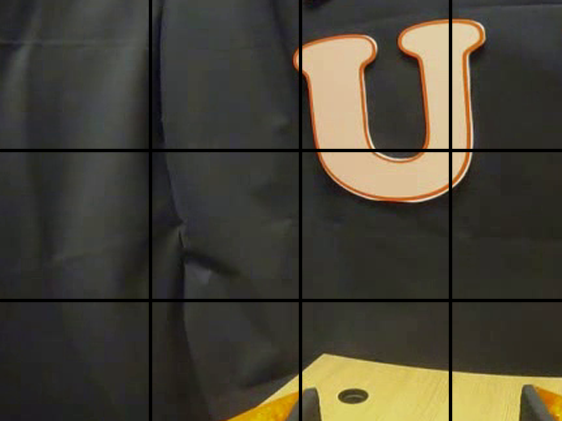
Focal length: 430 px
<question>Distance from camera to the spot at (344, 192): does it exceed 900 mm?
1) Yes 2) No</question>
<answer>2) No</answer>
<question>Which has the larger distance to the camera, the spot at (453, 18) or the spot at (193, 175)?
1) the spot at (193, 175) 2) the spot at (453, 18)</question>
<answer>1) the spot at (193, 175)</answer>
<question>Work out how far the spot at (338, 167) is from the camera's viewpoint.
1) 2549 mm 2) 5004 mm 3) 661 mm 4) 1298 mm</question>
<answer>3) 661 mm</answer>
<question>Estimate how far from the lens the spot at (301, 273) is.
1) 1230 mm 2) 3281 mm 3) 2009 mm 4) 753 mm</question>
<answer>4) 753 mm</answer>
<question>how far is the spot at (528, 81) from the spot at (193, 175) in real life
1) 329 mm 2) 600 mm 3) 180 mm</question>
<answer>2) 600 mm</answer>
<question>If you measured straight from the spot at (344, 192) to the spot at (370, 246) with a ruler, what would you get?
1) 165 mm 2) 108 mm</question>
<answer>2) 108 mm</answer>
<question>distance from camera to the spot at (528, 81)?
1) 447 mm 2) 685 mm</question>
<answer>1) 447 mm</answer>
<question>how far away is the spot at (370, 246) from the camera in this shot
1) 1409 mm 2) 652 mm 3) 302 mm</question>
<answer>2) 652 mm</answer>
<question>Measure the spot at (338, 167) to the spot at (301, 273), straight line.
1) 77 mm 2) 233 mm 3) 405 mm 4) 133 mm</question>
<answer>2) 233 mm</answer>
